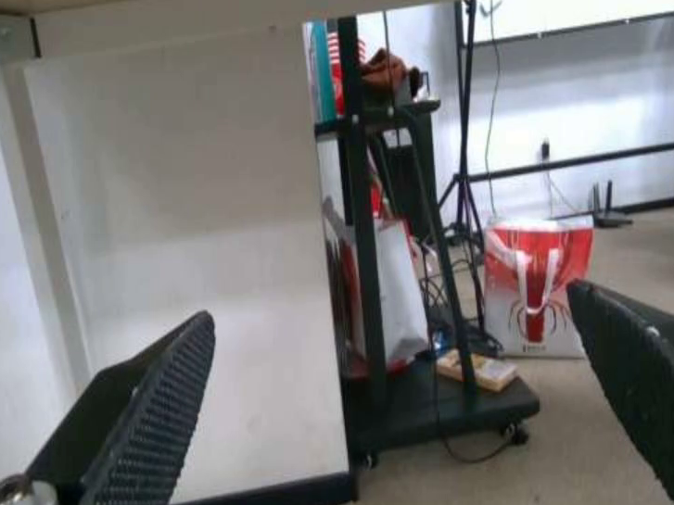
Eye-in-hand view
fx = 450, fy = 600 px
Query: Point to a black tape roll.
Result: This image doesn't seem to have a black tape roll in it.
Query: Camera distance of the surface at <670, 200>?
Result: roughly 2.96 metres
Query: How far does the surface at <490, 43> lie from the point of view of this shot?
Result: roughly 2.52 metres
